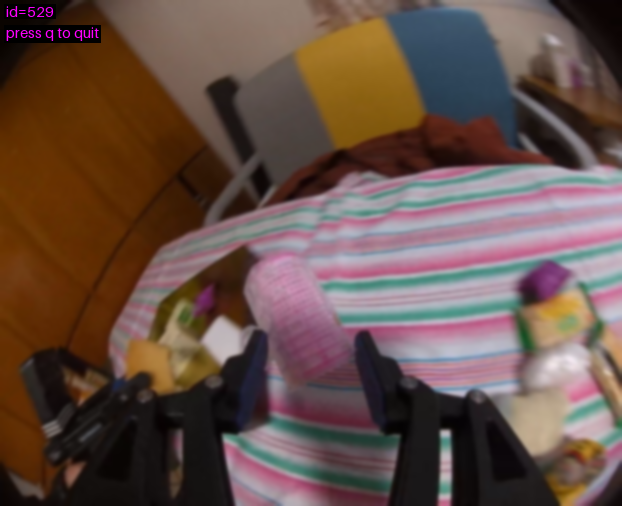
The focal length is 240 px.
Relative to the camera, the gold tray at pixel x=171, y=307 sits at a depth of 0.472 metres.
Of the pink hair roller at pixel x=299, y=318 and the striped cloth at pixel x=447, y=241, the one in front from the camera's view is the pink hair roller.
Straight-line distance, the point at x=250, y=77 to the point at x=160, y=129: 0.606 metres.
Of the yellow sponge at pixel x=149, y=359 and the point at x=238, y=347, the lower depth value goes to the yellow sponge at pixel x=149, y=359.
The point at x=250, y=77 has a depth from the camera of 0.891 metres.
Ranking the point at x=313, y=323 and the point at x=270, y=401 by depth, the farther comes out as the point at x=270, y=401.
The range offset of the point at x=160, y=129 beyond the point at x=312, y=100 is 0.260 metres.
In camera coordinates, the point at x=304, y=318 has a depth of 0.117 metres.
